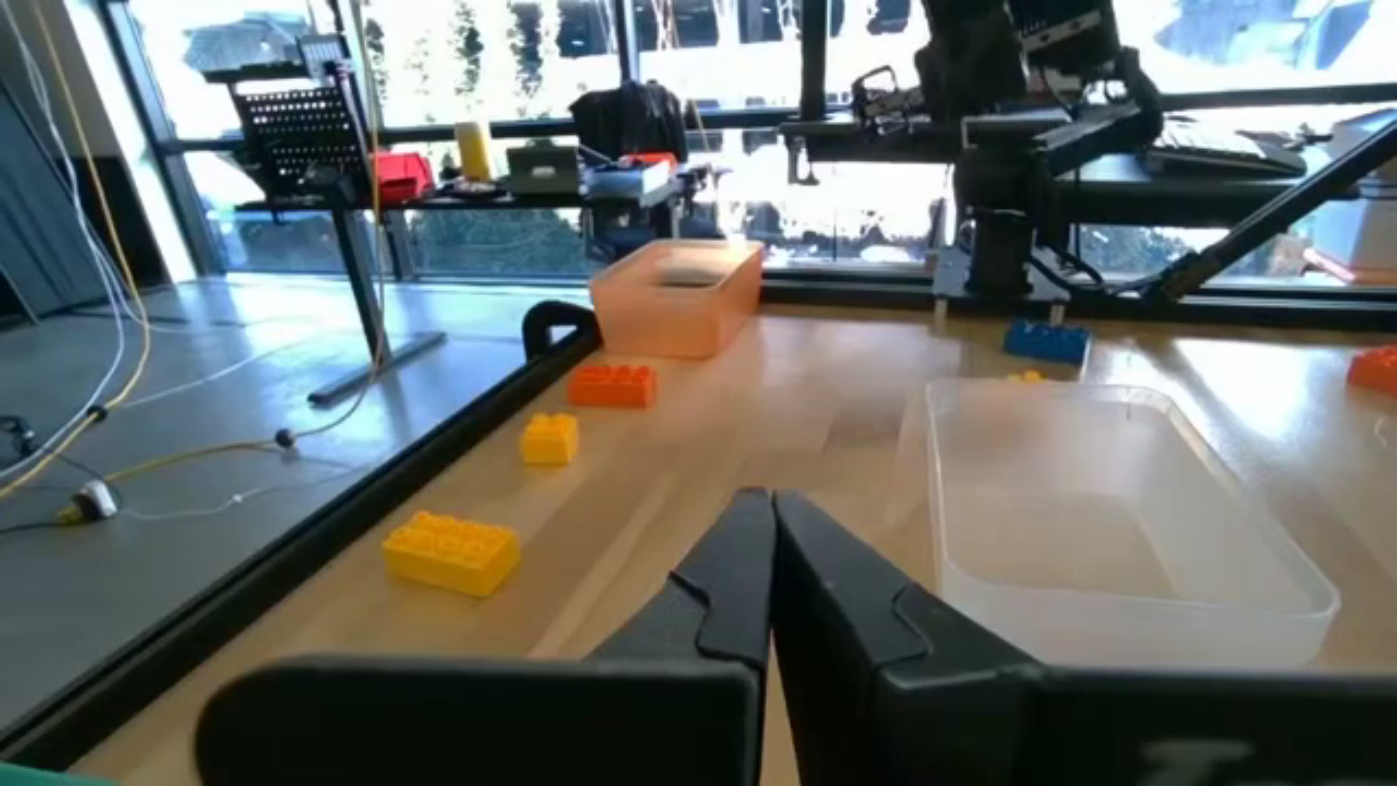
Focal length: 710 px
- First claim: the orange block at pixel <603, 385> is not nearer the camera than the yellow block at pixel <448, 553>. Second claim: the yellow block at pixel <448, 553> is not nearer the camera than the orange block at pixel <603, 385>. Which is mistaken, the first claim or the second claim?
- The second claim.
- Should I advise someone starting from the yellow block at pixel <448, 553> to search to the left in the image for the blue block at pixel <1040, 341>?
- No.
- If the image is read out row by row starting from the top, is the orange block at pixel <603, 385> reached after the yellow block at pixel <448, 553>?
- No.
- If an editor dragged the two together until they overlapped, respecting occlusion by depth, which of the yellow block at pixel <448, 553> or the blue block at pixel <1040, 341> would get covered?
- The blue block.
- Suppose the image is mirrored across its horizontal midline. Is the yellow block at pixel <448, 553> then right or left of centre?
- Left.
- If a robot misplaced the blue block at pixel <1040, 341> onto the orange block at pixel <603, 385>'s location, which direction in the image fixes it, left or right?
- Right.
